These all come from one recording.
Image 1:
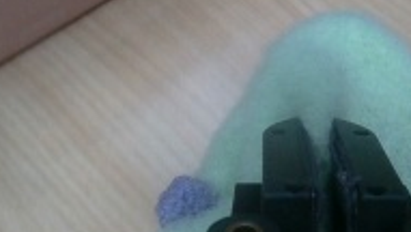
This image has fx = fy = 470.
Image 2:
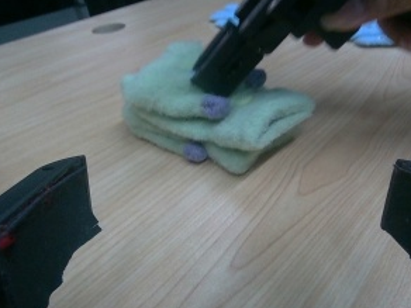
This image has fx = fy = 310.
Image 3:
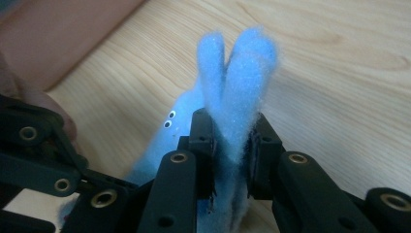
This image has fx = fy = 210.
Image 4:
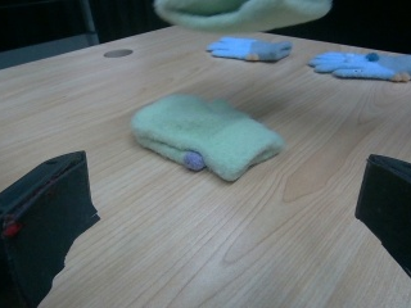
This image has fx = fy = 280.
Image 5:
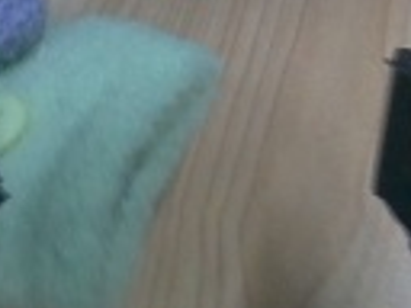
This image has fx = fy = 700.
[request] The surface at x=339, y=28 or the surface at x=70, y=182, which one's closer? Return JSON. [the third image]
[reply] {"result": "surface at x=70, y=182"}
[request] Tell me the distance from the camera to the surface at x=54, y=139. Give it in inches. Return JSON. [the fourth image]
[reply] {"result_in": 9.9}
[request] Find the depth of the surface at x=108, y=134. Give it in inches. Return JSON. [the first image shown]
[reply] {"result_in": 8.8}
